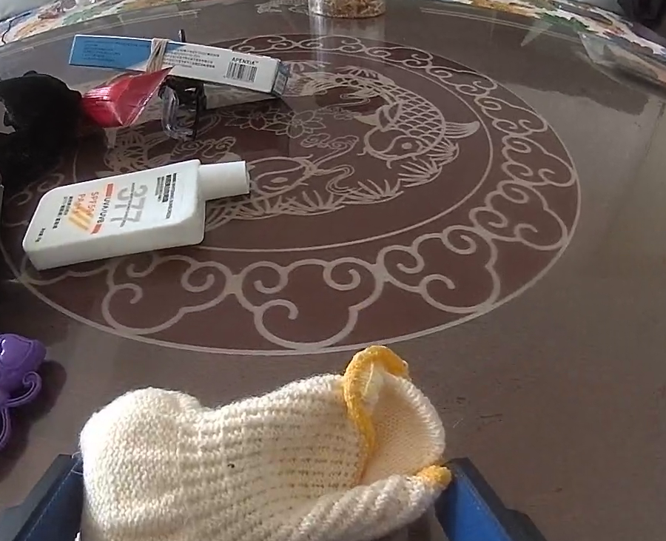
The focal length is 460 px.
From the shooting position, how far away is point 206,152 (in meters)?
0.245

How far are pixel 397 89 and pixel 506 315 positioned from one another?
0.634 ft

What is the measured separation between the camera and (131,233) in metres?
0.176

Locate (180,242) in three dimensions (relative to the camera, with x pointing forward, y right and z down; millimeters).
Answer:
(185, -64, -13)

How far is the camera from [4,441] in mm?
122

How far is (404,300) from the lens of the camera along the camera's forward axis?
0.176 meters

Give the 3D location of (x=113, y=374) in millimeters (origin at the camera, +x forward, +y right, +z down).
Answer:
(150, -80, 37)

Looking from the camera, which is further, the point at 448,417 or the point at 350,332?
the point at 350,332

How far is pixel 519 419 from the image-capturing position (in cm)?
14.4

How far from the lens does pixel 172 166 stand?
20.6cm

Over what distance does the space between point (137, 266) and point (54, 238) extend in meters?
0.041

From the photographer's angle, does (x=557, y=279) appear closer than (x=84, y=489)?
No

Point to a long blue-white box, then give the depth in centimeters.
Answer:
[178,57], 24.5 centimeters

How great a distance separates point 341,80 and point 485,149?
11.8 cm

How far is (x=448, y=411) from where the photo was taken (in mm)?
145

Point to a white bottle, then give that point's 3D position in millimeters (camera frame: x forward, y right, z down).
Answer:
[134, 212], at (186, -86, -27)

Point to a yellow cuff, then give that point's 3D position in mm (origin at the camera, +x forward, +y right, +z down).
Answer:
(360, 403), at (110, 7, 33)

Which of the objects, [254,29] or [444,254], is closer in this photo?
[444,254]

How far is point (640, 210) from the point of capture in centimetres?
22.9

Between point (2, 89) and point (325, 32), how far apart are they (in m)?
0.285
